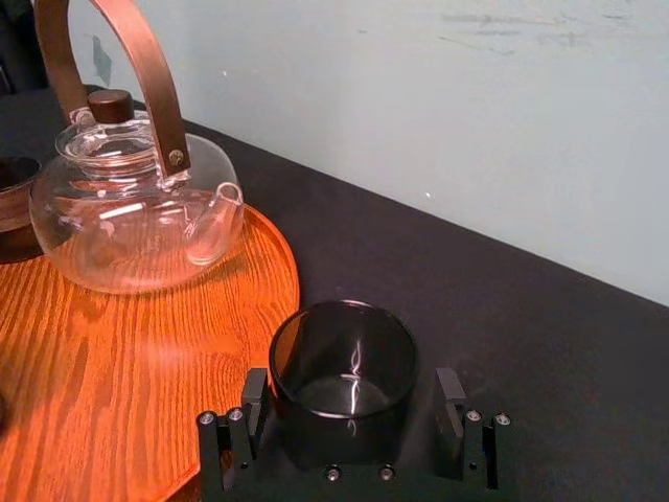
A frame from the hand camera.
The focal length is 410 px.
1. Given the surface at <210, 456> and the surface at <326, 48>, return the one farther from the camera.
The surface at <326, 48>
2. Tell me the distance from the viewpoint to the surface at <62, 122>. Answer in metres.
0.597 m
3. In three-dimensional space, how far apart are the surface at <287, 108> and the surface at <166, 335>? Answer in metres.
0.303 m
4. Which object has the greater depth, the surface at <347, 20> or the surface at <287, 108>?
The surface at <287, 108>
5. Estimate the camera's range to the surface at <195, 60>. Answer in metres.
0.535 m
